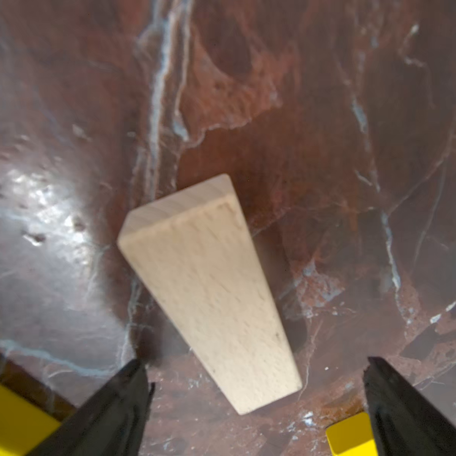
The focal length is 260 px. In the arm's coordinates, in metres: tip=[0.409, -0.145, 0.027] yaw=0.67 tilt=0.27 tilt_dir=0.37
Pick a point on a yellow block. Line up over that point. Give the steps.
Yellow block: pixel (350, 436)
Where the gripper would land: (256, 371)
Gap right in the picture: about 0.061 m
Gap up in the picture: about -0.094 m
Picture right, in the arm's axes = (cos(yaw), sin(yaw)) = (cos(0.67), sin(0.67)) = (0.784, 0.621)
Picture up, in the arm's axes = (-sin(yaw), cos(yaw)) = (-0.621, 0.784)
Move = gap right * picture right + gap up * picture up = 0.061 * (0.784, 0.621) + (-0.094) * (-0.621, 0.784) = (0.106, -0.036) m
New position = tip + move = (0.409, -0.145) + (0.106, -0.036) = (0.515, -0.181) m
Length of the move = sqrt(0.106^2 + (-0.036)^2) = 0.112 m
Already lined up (within 0.02 m)? 0.112 >= 0.02, so no
